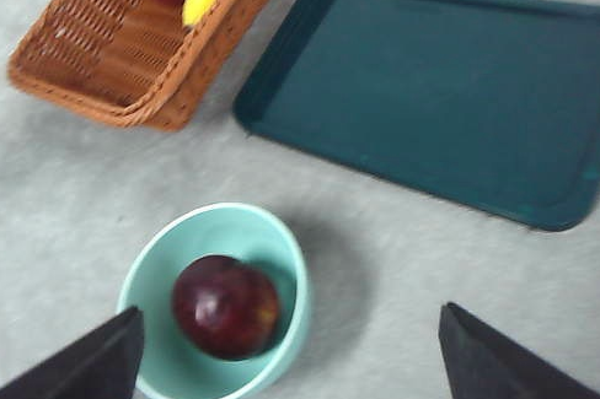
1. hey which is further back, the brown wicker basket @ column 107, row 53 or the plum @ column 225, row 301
brown wicker basket
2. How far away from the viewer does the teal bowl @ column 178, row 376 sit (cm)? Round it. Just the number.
33
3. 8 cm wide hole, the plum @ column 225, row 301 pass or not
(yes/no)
yes
